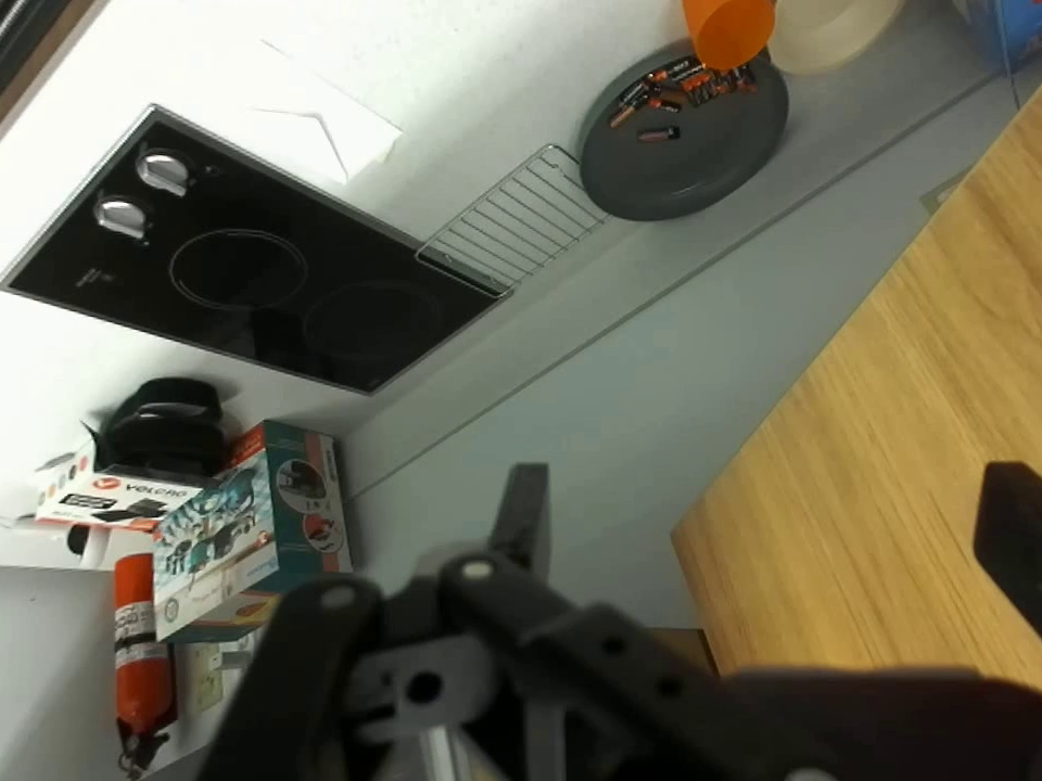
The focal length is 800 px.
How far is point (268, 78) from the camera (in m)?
0.73
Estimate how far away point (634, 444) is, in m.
1.05
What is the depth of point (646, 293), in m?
1.09
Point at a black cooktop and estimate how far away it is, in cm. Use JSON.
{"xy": [198, 251], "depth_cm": 87.9}
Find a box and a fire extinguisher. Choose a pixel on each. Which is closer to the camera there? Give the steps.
Box: at (251, 538), depth ≈ 119.6 cm
Fire extinguisher: at (140, 654), depth ≈ 144.5 cm
Comparison: 119.6 < 144.5
Answer: box
